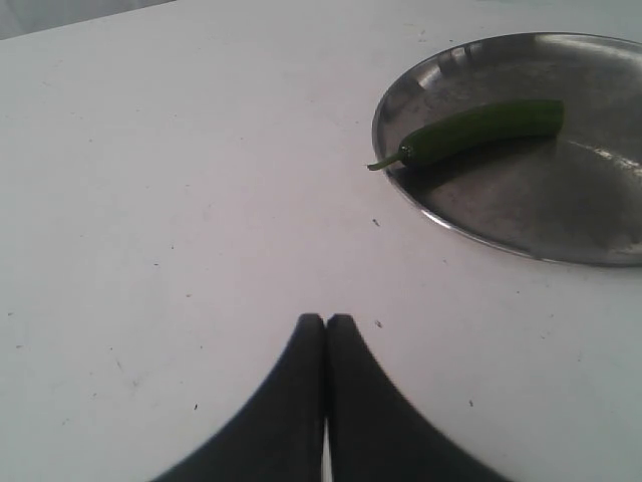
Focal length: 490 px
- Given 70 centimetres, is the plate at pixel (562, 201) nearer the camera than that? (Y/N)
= Y
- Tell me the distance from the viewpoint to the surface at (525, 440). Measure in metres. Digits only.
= 0.216
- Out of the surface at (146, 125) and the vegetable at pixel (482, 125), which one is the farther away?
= surface at (146, 125)
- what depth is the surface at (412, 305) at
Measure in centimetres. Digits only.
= 27.1
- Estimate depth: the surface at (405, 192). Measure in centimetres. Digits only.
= 32.4
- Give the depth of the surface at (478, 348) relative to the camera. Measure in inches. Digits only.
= 9.8
